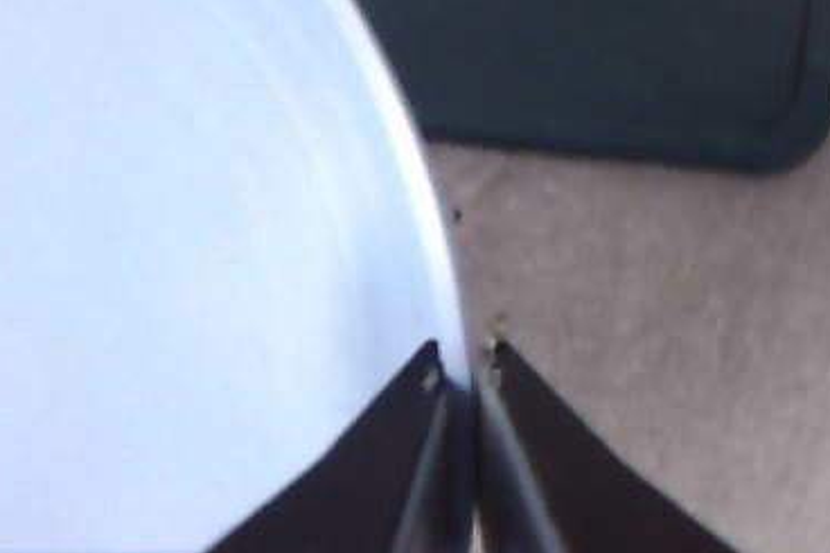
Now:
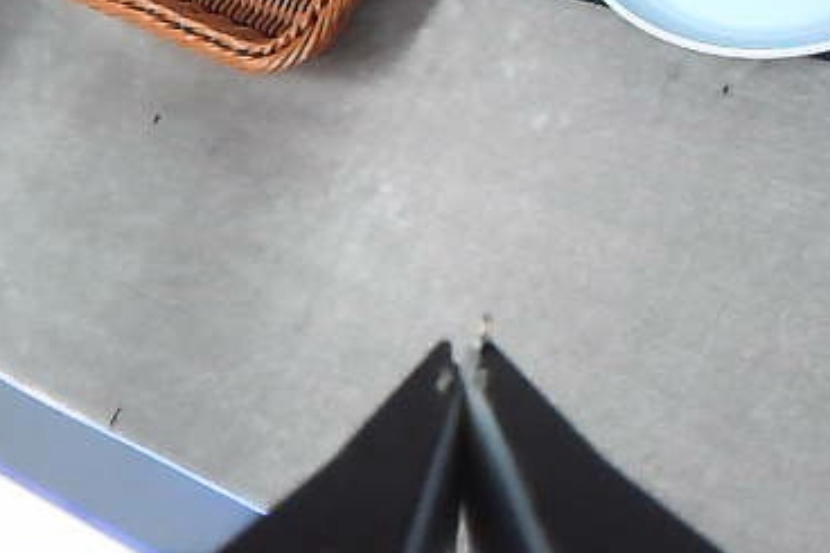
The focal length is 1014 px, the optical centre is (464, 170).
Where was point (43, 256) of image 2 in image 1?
out of view
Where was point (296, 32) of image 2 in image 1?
out of view
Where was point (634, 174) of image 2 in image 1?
hidden
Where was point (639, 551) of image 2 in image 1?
on the gripper
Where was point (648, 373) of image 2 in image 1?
out of view
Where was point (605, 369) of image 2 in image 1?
out of view
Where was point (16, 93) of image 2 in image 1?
out of view
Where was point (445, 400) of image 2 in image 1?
on the gripper
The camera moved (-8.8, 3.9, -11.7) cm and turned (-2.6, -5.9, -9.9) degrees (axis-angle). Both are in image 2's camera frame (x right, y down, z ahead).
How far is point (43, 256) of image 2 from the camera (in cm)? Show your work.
Match in image 1: out of view, so can't triangulate
Estimated depth ≈ 54.4 cm
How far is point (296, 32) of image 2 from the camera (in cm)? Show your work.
Match in image 1: out of view, so can't triangulate
Estimated depth ≈ 47.0 cm
